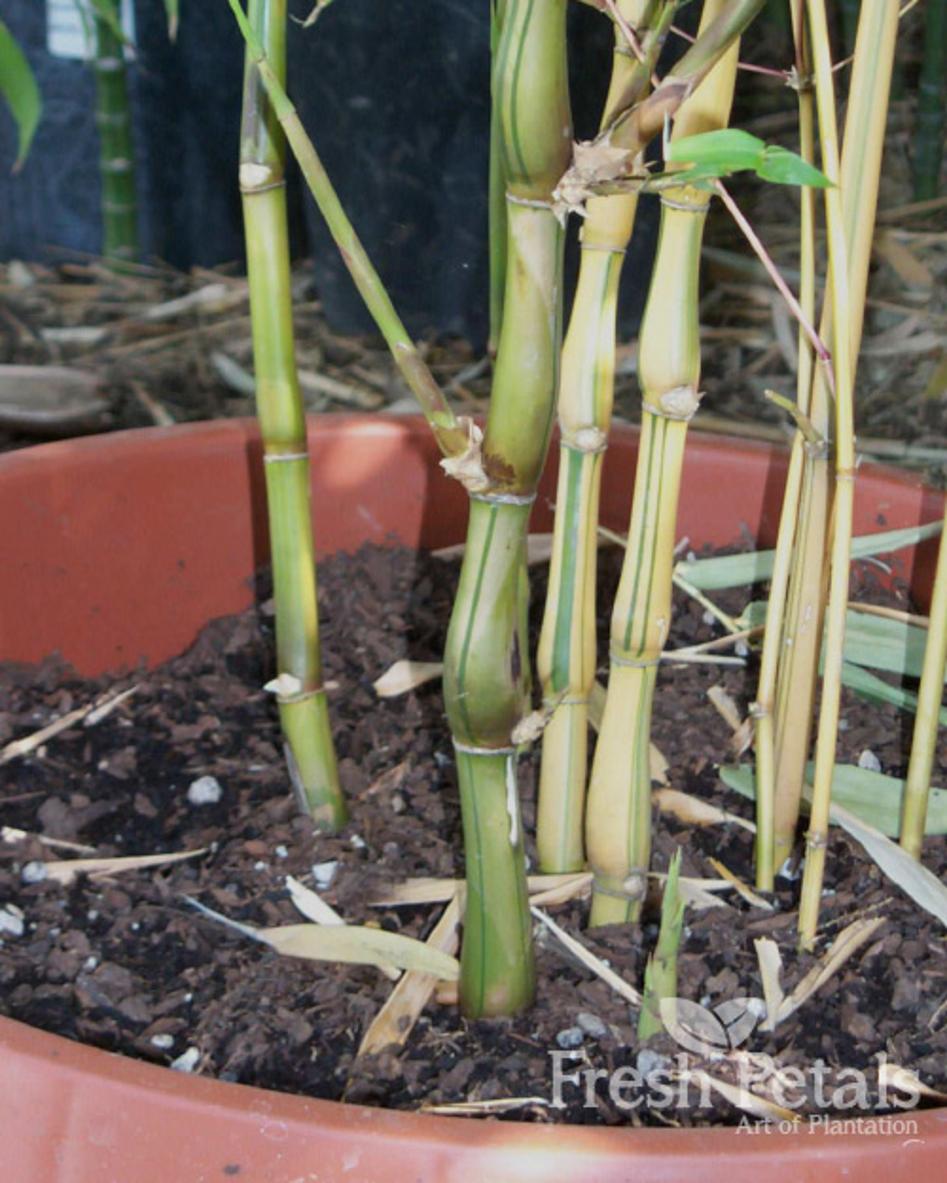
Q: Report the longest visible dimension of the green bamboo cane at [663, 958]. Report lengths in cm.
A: ~8.6 centimeters
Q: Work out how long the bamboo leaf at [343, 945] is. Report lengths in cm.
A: ~14.2 centimeters
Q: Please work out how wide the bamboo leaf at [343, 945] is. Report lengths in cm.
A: ~1.9 centimeters
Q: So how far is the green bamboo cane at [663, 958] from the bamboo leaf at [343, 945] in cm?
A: ~19.6 centimeters
